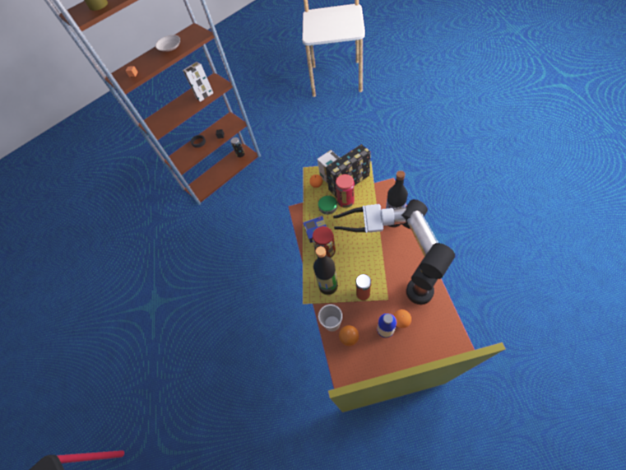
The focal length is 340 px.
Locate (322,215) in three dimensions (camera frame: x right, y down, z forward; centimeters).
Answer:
(4.2, -8.8, 151.7)

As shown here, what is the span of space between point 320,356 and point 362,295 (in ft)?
2.333

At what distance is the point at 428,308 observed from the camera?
4.128ft

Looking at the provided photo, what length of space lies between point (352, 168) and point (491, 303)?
108.7 centimetres

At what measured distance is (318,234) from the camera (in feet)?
4.313

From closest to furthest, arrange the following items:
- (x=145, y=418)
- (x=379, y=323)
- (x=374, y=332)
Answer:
(x=379, y=323)
(x=374, y=332)
(x=145, y=418)

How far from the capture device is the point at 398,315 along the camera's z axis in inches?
47.28

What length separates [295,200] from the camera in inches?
91.73

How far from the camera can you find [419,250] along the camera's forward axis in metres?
1.377

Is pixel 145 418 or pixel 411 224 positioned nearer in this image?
pixel 411 224

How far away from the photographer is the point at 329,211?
58.74 inches

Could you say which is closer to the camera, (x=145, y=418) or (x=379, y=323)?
(x=379, y=323)

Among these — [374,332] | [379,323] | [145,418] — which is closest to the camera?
[379,323]

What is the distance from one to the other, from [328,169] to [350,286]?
496 mm

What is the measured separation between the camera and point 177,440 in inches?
66.24

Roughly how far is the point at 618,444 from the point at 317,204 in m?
1.664

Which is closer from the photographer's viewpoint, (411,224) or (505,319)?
(411,224)

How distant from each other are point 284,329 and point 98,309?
1.173 meters

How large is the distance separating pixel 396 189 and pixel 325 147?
138.4cm

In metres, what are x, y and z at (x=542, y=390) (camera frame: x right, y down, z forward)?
(1.083, 0.732, 1.602)

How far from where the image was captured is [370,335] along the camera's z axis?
48.60 inches

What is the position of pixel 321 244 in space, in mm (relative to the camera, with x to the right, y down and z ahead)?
(33, 34, 1294)

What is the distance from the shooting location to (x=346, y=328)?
1.196m
